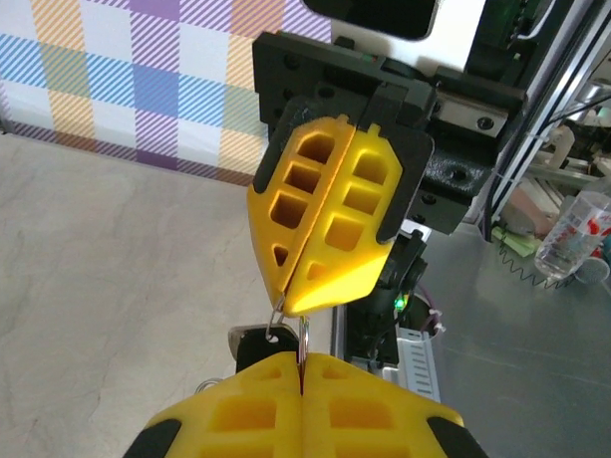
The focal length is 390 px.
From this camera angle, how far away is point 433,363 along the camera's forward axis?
0.515 m

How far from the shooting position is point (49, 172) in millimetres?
669

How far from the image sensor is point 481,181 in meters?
0.159

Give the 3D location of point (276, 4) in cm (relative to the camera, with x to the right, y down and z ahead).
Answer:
(-4.8, -37.3, 64.4)

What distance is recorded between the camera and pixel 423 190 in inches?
6.59

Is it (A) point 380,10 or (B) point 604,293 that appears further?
(B) point 604,293

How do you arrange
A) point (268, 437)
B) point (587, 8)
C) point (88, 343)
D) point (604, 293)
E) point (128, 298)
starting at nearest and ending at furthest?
1. point (268, 437)
2. point (88, 343)
3. point (128, 298)
4. point (587, 8)
5. point (604, 293)

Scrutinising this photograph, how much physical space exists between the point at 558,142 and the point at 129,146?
1.159 metres

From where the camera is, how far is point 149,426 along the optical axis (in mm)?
62

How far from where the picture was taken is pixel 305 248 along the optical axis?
0.121 meters

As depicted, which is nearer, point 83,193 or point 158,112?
point 83,193

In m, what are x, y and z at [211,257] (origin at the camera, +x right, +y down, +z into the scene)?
(-0.141, 0.043, 0.588)

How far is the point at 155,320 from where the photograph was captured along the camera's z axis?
48.0 centimetres

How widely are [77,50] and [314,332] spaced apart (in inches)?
26.42

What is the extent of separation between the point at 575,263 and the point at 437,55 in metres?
0.714

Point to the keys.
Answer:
[251,342]

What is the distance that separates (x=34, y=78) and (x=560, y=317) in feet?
3.458

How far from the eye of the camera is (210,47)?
0.692m
